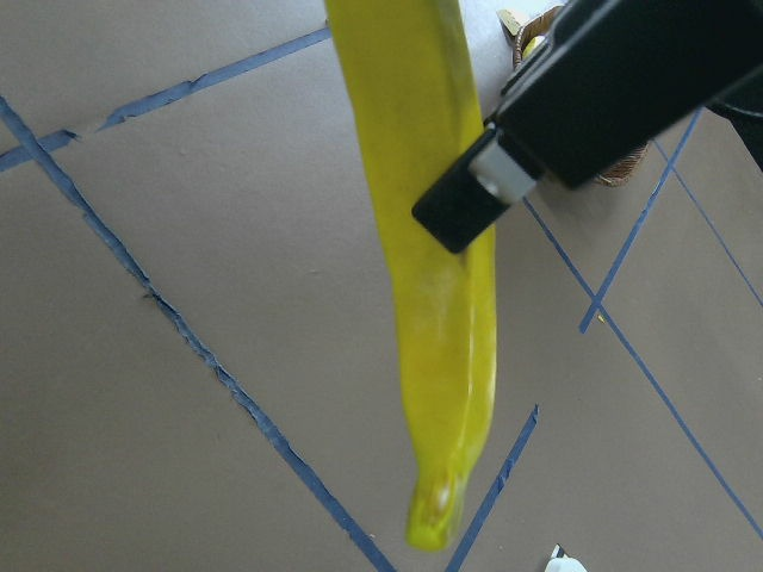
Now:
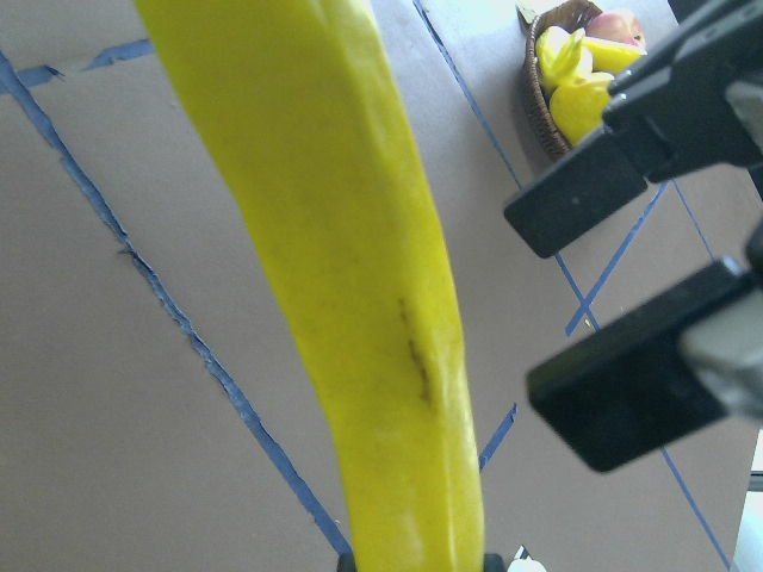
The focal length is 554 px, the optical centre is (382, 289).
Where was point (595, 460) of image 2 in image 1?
moved
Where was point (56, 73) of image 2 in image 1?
[74, 136]
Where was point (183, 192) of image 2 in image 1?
[198, 234]
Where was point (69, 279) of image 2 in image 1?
[101, 326]
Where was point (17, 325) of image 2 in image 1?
[57, 374]
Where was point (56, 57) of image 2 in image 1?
[73, 121]
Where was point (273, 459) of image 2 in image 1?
[305, 480]
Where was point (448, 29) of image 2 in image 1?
hidden
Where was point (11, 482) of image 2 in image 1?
[63, 521]
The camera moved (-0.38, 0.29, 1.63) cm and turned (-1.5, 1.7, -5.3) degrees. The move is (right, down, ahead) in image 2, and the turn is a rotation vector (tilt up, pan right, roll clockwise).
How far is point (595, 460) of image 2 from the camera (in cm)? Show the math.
Same point in image 1: it moved, so can't triangulate
Depth by eye ≈ 14.7 cm
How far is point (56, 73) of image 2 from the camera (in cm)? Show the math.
Same point in image 1: (74, 136)
Lens distortion: small
Without the rotation = (74, 136) rotated by (1.5, -1.7, 5.3) degrees = (66, 88)
Disparity in y = 88 − 73 = 15 px
Pixels from centre = 88 − 289 = -201 px
Depth = (focal length × move down − pixels from centre × move ahead) ÷ disparity = (554 × 0.29 − (-201) × 1.63) ÷ 15 = (160.66 − (-327.63)) ÷ 15 = 488.29 ÷ 15 = 32.6 cm
